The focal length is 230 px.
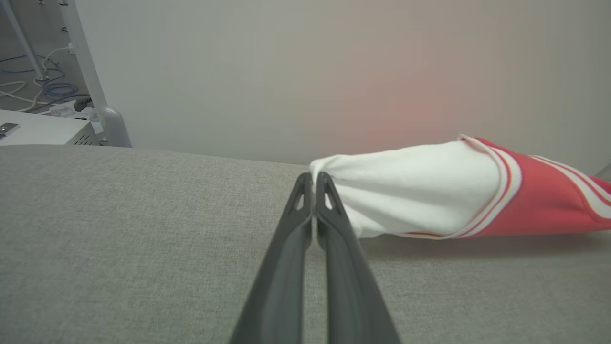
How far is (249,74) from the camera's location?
1.325ft

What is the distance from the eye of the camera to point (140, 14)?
344 millimetres

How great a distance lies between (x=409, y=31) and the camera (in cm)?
35.7

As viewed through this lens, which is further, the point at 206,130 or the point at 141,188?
the point at 206,130

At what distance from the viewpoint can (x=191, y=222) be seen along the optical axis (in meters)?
0.181

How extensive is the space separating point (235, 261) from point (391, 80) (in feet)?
1.261

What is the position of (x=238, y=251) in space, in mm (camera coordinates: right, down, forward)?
(-48, 64, 170)

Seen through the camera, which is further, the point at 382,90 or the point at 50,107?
the point at 50,107

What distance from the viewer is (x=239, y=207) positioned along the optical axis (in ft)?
0.670

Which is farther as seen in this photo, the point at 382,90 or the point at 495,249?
the point at 382,90

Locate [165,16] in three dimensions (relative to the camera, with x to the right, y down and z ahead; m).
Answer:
(-0.211, -0.225, 0.347)

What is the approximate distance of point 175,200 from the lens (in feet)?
0.642

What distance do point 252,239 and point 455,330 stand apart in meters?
0.160

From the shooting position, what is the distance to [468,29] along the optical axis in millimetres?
354

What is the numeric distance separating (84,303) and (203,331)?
0.230 ft

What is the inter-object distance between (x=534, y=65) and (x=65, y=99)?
1.349m

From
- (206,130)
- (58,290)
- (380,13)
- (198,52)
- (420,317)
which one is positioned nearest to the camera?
(58,290)

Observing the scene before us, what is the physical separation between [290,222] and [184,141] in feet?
1.619

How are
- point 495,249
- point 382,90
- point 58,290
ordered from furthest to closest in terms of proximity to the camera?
point 382,90
point 495,249
point 58,290

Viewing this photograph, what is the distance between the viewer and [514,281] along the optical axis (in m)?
0.203

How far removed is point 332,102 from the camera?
43.6 centimetres

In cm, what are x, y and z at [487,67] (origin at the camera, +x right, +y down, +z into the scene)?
(31.6, -16.8, 39.1)

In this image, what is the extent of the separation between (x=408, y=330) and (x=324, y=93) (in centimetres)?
36.6
